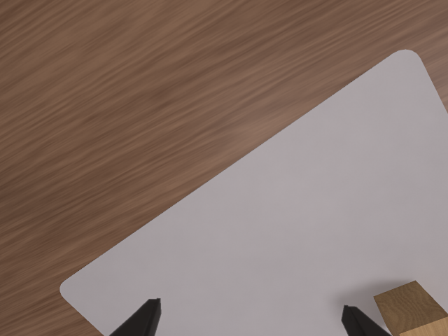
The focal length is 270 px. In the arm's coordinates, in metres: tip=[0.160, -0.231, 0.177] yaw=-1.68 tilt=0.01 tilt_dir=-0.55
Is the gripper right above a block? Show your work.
Block: pixel (411, 312)
Spot straight below the gripper: (240, 202)
Gap right in the picture ≈ 0.117 m
Gap up in the picture ≈ -0.066 m
Picture right, in the arm's axes = (cos(yaw), sin(yaw)) = (cos(-1.68), sin(-1.68)) = (-0.109, -0.994)
Picture up, in the arm's axes = (-sin(yaw), cos(yaw)) = (0.994, -0.109)
Move = gap right × picture right + gap up × picture up = 0.117 × (-0.109, -0.994) + (-0.066) × (0.994, -0.109) = (-0.078, -0.109) m
New position = tip + move = (0.160, -0.231) + (-0.078, -0.109) = (0.082, -0.340) m
Distance to move = √((-0.078)² + (-0.109)²) = 0.134 m
Lined up (within 0.02 m)? 0.134 ≥ 0.02, so no
